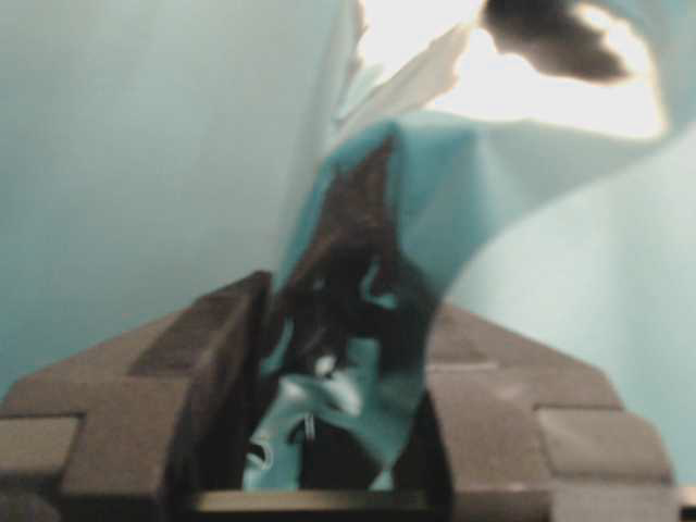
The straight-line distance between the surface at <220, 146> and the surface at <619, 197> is 5.1 inches.
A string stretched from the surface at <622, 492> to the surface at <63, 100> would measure 7.6 inches.
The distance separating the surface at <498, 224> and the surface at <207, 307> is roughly 4.7 inches.
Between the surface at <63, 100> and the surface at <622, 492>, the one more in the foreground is the surface at <622, 492>.
